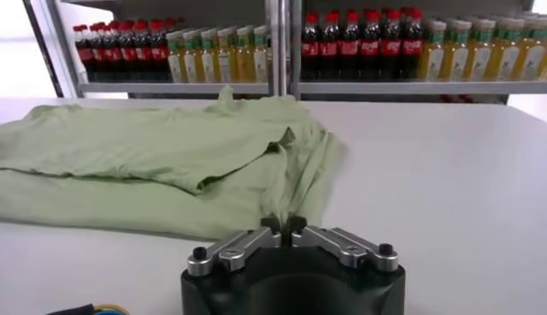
Say which is more distant from the camera: point 502,276 or point 482,41.
A. point 502,276 B. point 482,41
=> B
Say which is more distant from the camera: the shirt near 154,154 or point 520,36.
A. the shirt near 154,154 B. point 520,36
=> B
Say which is more distant from the camera: point 145,170 or point 303,121.
A. point 303,121 B. point 145,170
=> A
Say which is more distant from the camera: point 494,272 or point 16,117.
A. point 494,272 B. point 16,117
=> B
